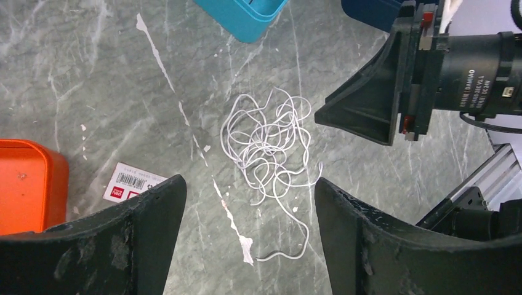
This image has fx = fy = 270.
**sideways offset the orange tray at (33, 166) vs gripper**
left: 0.207 meters

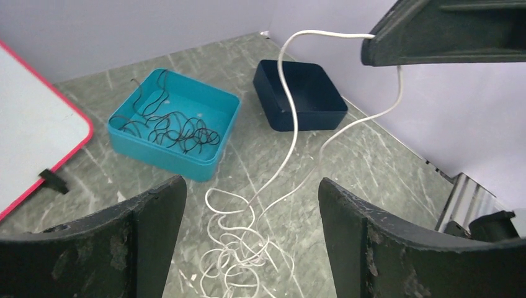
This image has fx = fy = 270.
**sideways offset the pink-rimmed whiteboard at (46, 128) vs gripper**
left: 0.298 meters

